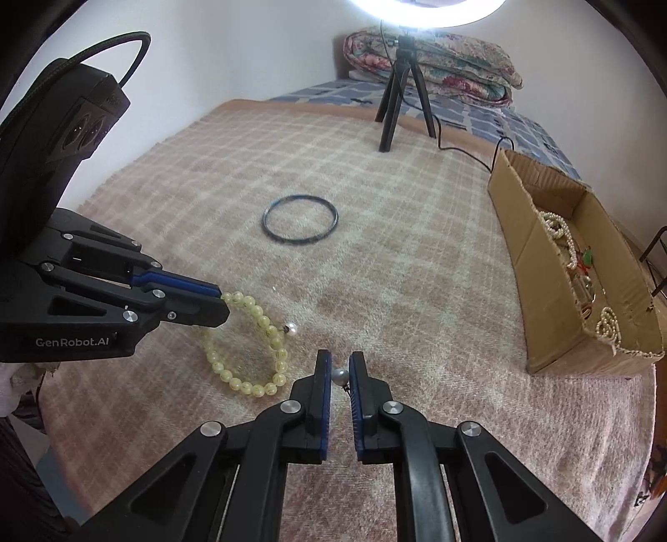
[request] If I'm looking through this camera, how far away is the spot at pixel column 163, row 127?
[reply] I'd estimate 40.3 cm.
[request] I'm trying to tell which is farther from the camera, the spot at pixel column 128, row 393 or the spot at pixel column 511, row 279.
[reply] Looks like the spot at pixel column 511, row 279.
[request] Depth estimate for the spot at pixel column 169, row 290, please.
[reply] It's about 10.9 cm away.
